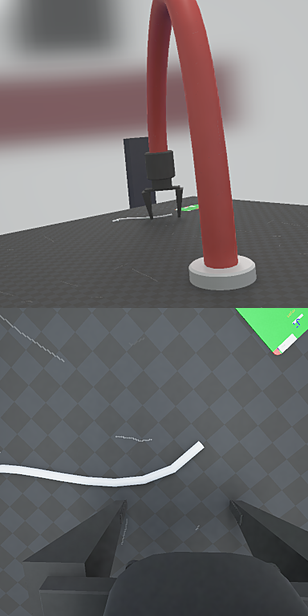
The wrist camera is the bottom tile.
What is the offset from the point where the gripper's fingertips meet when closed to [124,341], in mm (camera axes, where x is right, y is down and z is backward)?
(-31, -92, 17)

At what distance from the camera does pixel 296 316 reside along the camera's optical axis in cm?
11.6

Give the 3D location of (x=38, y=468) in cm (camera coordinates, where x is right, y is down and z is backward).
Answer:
(-7.2, 0.4, -13.6)

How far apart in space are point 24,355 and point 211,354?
0.105 metres

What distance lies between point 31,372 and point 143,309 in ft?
0.234

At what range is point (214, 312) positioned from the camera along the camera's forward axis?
0.117 metres

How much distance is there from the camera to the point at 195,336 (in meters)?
0.119

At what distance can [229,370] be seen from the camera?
0.402ft

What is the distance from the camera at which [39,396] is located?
0.419ft

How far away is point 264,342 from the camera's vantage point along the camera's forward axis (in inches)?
4.67

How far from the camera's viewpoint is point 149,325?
11.9cm

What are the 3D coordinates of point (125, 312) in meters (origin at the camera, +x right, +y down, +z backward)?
(-0.015, -0.080, -0.118)

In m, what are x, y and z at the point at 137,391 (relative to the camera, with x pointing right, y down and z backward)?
(-0.010, -0.040, -0.126)

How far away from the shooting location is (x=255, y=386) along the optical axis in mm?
124

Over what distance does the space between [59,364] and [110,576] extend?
0.138 m

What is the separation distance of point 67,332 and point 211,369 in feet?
0.269

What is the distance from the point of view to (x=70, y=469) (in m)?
0.136

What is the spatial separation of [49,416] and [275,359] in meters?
0.131

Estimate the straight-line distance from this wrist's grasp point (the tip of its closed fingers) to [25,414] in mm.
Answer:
106
